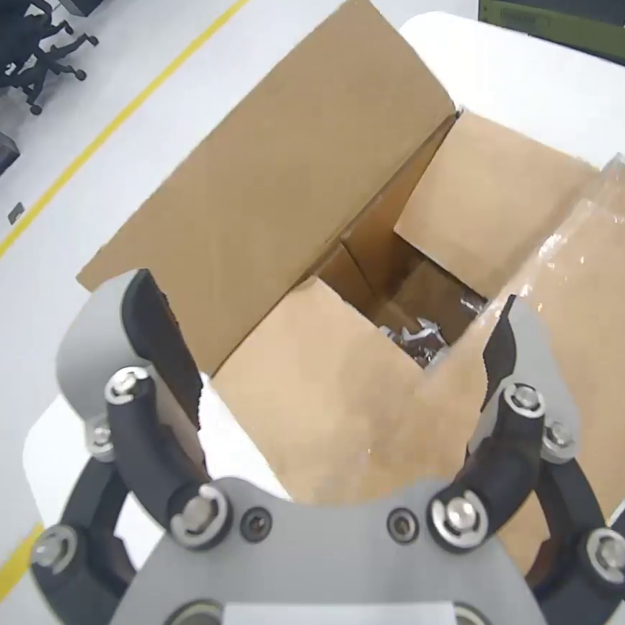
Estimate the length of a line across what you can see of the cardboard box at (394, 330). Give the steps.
Actual size: about 31.1 cm
Endpoints: (279, 479), (540, 144)
Size in pixels = sqrt((540 - 279)^2 + (479 - 144)^2) = 425 px
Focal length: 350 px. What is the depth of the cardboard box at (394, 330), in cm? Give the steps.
Depth = focal length * actual size / size in pixels = 350 * 31.1 / 425 = 25.6 cm
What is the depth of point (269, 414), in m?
0.24
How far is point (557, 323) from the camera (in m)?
0.21
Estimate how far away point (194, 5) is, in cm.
208.2
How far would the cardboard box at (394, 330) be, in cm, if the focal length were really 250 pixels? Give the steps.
Depth = focal length * actual size / size in pixels = 250 * 31.1 / 425 = 18.3 cm
